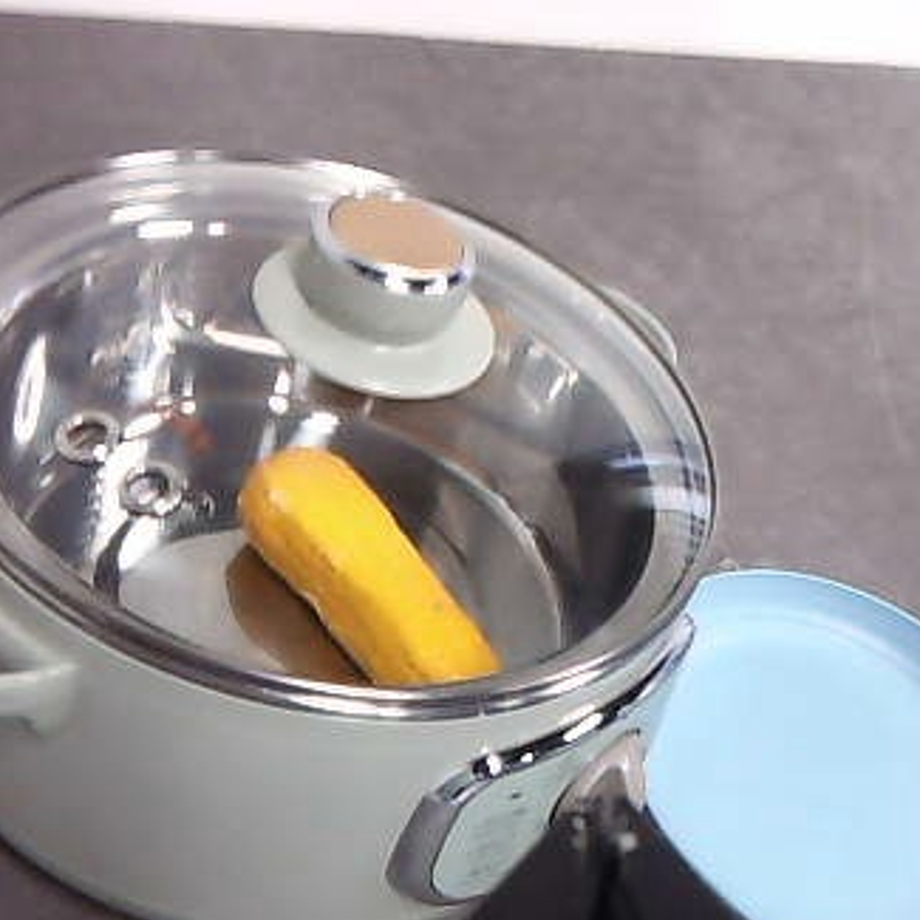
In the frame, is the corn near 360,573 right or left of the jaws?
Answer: left
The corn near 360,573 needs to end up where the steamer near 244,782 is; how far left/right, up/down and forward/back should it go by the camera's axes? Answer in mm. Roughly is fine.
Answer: 14 to the left, then 54 down, then 78 back
